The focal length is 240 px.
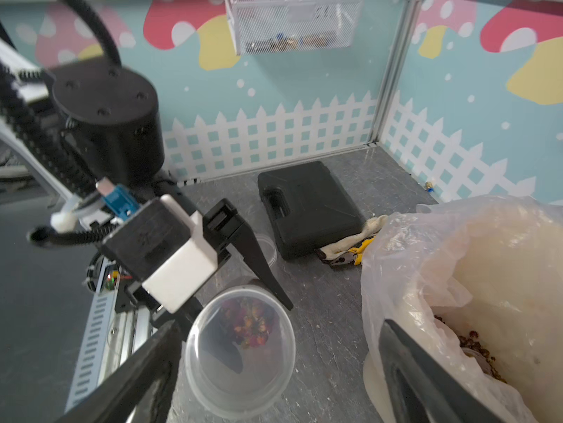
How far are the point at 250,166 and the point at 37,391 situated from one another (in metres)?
0.66

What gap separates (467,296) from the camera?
238 mm

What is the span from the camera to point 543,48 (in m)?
0.42

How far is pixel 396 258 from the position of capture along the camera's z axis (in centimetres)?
21.8

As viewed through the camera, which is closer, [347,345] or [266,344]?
[266,344]

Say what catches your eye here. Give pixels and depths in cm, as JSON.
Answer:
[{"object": "lid", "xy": [239, 351], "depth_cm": 11.7}]

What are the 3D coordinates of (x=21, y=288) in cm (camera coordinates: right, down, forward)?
(-52.5, 14.6, 48.0)

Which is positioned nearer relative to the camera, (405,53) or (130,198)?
(130,198)

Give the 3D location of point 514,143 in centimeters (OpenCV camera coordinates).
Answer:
(48.7, -13.2, 49.0)

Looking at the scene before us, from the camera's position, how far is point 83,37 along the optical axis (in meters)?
0.48

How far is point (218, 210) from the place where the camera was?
198 millimetres

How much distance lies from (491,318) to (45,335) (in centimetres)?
71.9

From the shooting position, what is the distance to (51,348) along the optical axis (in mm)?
413

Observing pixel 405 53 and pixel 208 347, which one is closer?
pixel 208 347

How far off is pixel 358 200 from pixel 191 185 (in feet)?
1.57

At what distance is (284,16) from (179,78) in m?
0.29

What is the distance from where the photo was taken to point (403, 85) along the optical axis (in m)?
0.72

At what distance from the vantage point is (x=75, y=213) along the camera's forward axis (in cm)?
12.2
